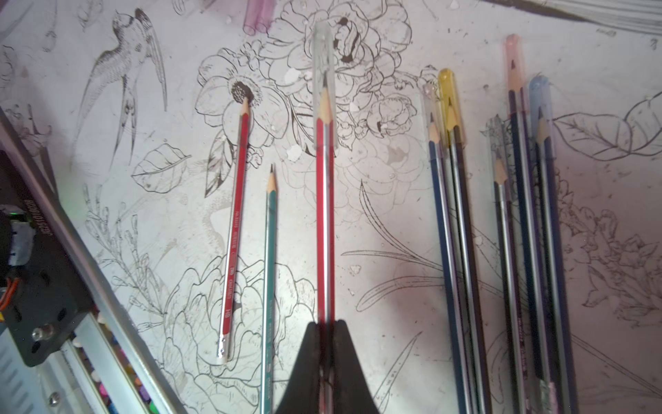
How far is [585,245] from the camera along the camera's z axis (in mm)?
128

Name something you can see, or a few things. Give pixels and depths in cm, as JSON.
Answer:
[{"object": "red pencil", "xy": [324, 214], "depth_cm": 9.0}]

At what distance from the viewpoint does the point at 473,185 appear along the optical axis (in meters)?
0.144

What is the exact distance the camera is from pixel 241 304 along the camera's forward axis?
0.548 feet

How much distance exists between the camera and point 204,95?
194 millimetres

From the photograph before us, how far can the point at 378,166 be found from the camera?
6.17 inches

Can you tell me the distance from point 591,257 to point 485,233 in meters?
0.052

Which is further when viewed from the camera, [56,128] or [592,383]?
[56,128]

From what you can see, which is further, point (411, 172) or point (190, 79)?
point (190, 79)

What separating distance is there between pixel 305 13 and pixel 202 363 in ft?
0.845

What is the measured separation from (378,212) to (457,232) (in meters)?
0.049

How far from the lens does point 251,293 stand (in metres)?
0.166

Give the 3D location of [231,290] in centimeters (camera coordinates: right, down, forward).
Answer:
(-6.6, 5.8, 16.6)

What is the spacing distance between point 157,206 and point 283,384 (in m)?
0.160

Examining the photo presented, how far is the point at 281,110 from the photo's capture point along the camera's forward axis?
0.177m

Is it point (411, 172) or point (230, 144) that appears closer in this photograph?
point (411, 172)

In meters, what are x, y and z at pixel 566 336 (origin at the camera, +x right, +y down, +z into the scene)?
(0.126, 0.065, 0.121)

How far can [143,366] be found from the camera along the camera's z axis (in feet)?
0.579
